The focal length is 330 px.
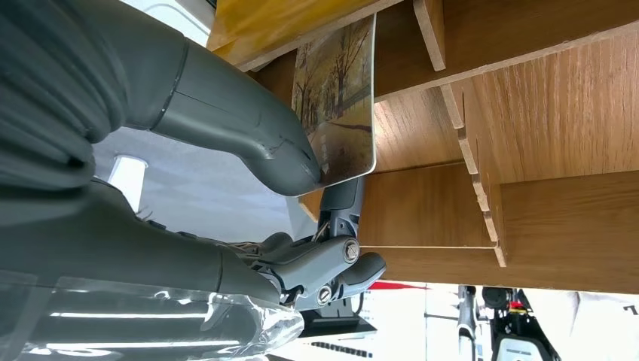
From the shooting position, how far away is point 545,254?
177 mm

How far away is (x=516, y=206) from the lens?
19.6cm

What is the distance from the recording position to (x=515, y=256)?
18.6 cm

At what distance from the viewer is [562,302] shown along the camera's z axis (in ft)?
2.582
